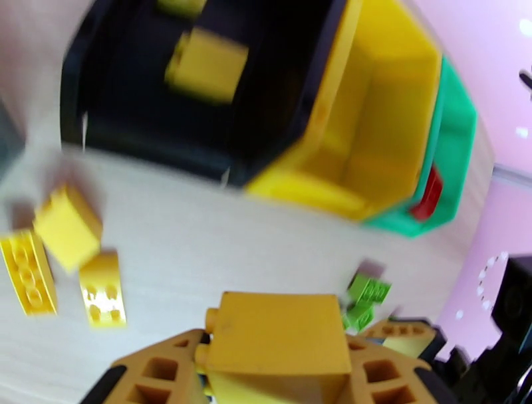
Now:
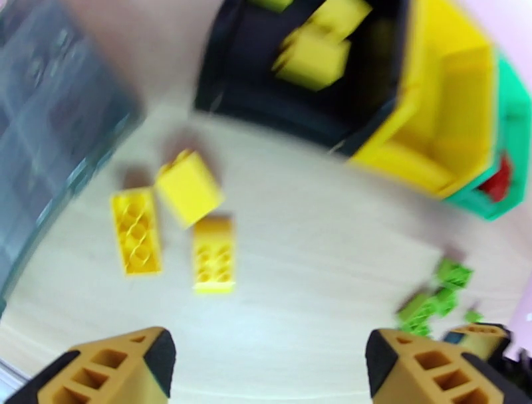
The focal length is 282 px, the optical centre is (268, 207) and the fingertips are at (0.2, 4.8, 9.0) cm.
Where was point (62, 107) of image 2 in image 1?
out of view
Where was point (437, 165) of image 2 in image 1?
[350, 191]
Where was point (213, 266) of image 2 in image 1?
[101, 305]
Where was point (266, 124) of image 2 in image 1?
[143, 157]
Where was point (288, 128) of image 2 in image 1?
[168, 161]
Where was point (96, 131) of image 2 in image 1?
out of view
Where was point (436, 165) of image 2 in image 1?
[348, 191]
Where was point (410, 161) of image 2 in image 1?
[316, 192]
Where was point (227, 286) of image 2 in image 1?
[118, 322]
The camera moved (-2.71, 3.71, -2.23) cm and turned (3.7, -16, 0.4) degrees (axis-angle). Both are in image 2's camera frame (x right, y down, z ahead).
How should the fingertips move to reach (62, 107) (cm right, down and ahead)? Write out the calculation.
Match in image 1: out of view, so can't triangulate
Estimated depth ≈ 12.3 cm
Right of the camera ≈ -12.5 cm
Down from the camera ≈ -6.0 cm
Offset = (right, down, depth) - fingertips = (-12.5, -6.0, 12.3) - (0.2, 4.8, 9.0) = (-12.7, -10.8, 3.3) cm
Between the fingers? no
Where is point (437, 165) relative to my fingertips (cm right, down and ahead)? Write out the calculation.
Match in image 1: (350, 191)
Lens distortion: too large to triangulate
Estimated depth ≈ 23.9 cm
Right of the camera ≈ 17.0 cm
Down from the camera ≈ -4.3 cm
Offset = (right, down, depth) - fingertips = (17.0, -4.3, 23.9) - (0.2, 4.8, 9.0) = (16.8, -9.1, 14.9) cm
Between the fingers? no
